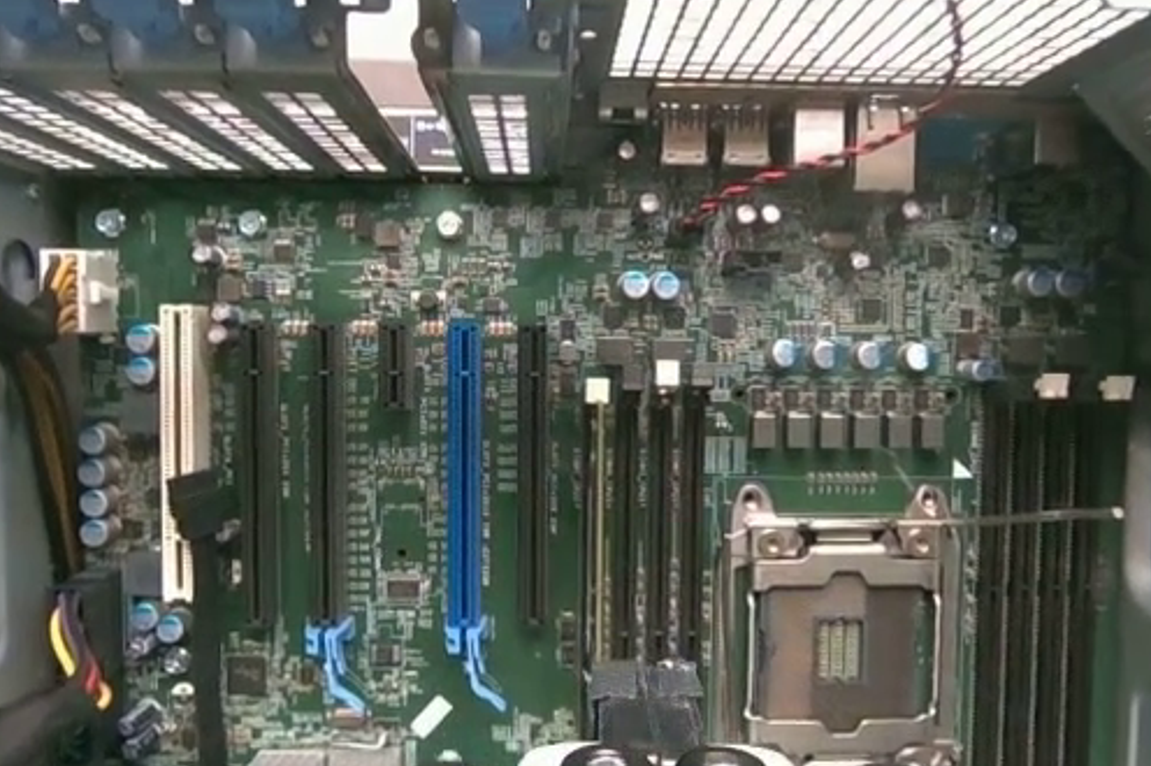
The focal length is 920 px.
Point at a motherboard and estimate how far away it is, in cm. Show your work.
Location: (537, 437)
Endpoints: (84, 533), (1084, 441)
Size in pixels = √((1084 - 84)² + (533 - 441)²) = 1004 px
Physical size ≈ 30.8 cm
Depth = focal length × physical size / size in pixels = 920 × 30.8 / 1004 = 28.2 cm
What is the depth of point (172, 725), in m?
0.28
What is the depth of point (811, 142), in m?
0.25
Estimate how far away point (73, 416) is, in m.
0.27
